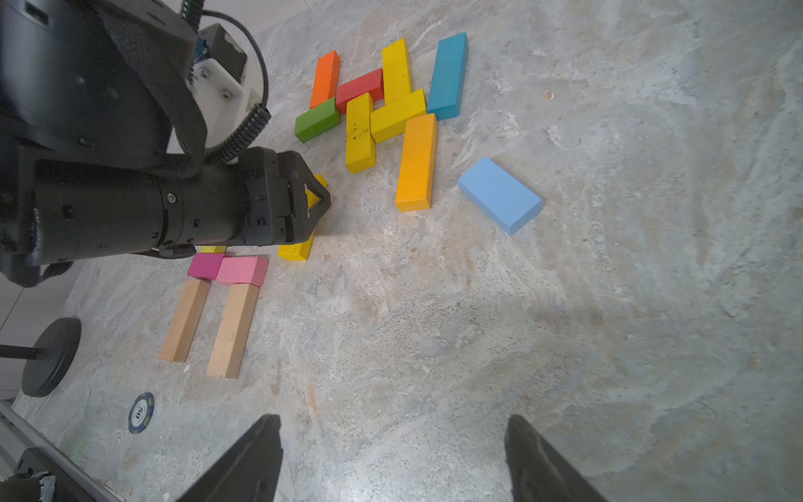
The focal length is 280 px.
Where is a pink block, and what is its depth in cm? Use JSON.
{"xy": [243, 270], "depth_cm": 31.3}
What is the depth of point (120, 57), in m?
0.12
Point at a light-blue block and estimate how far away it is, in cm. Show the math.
Position in the image: (500, 195)
Opposite edges: (471, 167), (529, 220)
Apparent size = sqrt((529 - 471)**2 + (220 - 167)**2) = 79 px
True size ~ 6.2 cm
Distance from the camera = focal length * true size / apparent size = 280 * 6.2 / 79 = 22.0 cm
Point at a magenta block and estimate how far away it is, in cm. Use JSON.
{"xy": [205, 266], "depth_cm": 34.6}
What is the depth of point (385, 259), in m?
0.26
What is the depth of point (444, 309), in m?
0.22
